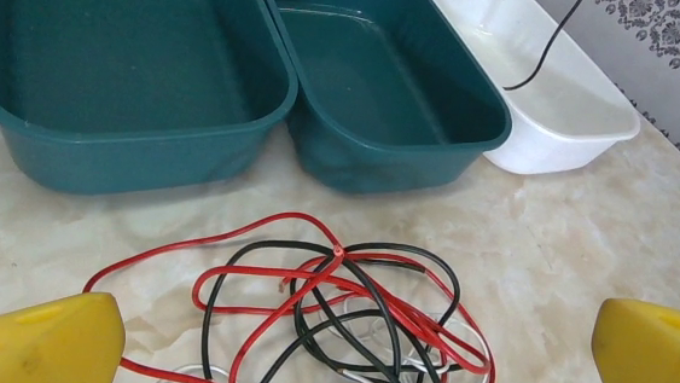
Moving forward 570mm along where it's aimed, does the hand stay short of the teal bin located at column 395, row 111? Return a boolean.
False
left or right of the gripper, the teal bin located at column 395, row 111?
right
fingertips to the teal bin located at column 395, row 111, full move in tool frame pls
32mm to the right / 81mm down / 312mm forward
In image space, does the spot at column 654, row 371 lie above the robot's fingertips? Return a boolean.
False
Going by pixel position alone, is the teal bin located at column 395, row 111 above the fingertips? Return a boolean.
True
